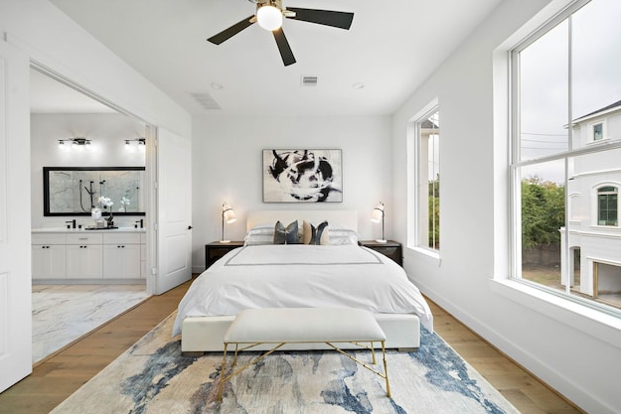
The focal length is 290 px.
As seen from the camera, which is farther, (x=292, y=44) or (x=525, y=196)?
(x=292, y=44)

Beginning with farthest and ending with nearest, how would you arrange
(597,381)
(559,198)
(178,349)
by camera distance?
(178,349)
(559,198)
(597,381)

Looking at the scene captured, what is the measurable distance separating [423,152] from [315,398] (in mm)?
3451

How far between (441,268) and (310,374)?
79.2 inches

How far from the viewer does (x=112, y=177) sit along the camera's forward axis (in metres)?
4.72

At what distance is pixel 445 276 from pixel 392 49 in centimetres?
241

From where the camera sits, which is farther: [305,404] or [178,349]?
[178,349]

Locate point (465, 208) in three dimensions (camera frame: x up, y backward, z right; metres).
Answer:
(-0.02, -2.78, 1.47)

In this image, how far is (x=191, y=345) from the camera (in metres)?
2.18

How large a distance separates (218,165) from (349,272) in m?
3.30

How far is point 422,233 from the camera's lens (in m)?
4.13

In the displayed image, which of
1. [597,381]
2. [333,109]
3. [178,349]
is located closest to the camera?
[597,381]

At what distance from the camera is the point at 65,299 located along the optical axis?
3567 millimetres

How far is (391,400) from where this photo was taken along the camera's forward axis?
66.7 inches

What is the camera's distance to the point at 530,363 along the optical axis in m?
1.98

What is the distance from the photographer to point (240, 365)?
207 centimetres

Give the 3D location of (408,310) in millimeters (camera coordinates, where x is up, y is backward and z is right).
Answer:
(-798, -2253, 759)

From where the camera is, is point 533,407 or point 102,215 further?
point 102,215

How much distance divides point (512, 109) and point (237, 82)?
2.90m

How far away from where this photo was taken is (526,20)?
6.59ft

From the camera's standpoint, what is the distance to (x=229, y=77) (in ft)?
11.3

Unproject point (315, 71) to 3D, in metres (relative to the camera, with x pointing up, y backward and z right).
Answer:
(1.53, -3.30, 0.05)

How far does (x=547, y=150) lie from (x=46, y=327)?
178 inches
